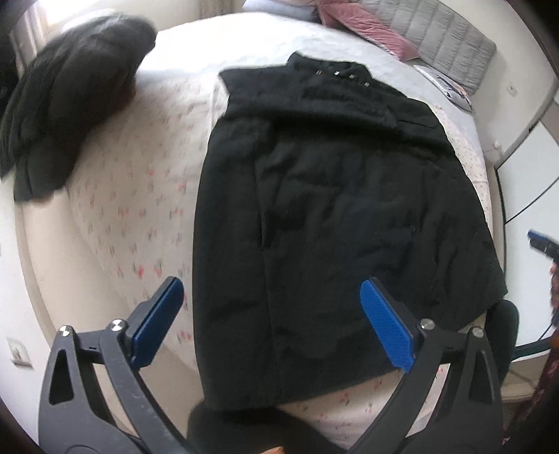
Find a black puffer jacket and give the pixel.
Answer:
[70, 101]

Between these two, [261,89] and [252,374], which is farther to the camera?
[261,89]

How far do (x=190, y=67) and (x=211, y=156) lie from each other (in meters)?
0.44

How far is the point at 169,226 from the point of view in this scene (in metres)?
0.24

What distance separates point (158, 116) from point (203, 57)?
0.35 meters

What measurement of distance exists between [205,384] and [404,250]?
27.6 cm

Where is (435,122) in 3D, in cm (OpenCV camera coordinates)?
(43.4, -26.5, 40.6)

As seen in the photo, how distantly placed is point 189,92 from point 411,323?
524mm

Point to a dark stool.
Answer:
(503, 332)

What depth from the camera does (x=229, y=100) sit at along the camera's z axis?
320 mm

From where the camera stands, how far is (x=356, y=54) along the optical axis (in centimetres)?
67.7

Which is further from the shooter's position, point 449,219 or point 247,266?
point 449,219

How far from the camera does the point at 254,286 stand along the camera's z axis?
201 millimetres

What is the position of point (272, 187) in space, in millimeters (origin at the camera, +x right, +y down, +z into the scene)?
(-1, -42, 262)

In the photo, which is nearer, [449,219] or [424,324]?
[424,324]

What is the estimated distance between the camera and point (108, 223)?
228mm

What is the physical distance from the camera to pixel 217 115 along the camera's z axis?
355 millimetres

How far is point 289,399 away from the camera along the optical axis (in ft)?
0.50

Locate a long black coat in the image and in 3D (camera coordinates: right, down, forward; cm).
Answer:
[335,217], at (7.9, -0.6, 26.2)

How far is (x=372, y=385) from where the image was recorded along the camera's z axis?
0.17 m
